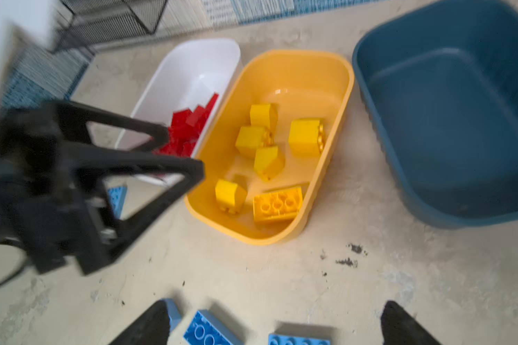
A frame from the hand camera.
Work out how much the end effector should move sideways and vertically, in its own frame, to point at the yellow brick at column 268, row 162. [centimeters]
0.5 left and 2.4 down
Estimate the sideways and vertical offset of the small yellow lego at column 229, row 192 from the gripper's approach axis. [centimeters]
5.7 left and 5.8 down
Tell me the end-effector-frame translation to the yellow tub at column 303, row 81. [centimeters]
4.6 right, 6.1 up and 31.6 forward
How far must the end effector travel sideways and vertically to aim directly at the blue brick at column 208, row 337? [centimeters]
7.3 left and 17.3 down
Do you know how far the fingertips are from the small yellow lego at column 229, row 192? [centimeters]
22.6
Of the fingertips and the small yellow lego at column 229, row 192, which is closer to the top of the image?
the small yellow lego at column 229, row 192
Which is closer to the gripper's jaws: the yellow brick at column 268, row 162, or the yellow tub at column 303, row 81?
yellow brick
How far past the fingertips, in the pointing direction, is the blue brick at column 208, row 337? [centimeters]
10.3
